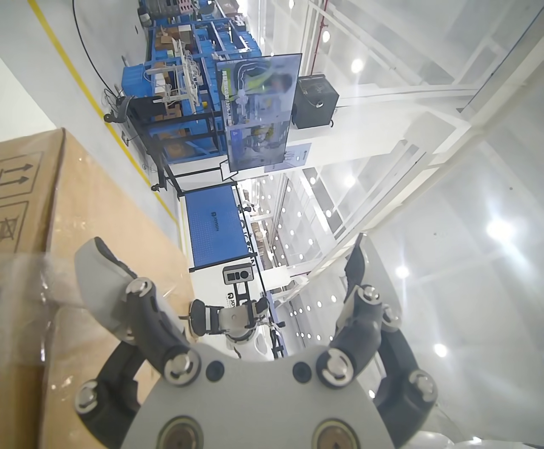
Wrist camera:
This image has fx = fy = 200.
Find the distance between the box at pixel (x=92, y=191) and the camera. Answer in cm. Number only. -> 14.4
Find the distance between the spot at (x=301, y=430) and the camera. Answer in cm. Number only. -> 4.7
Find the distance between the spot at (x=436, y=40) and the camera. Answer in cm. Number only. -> 326.2
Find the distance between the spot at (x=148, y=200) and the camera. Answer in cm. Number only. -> 232.2
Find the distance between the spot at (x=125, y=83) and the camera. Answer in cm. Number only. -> 212.5
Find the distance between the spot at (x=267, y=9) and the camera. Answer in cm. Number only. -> 444.9
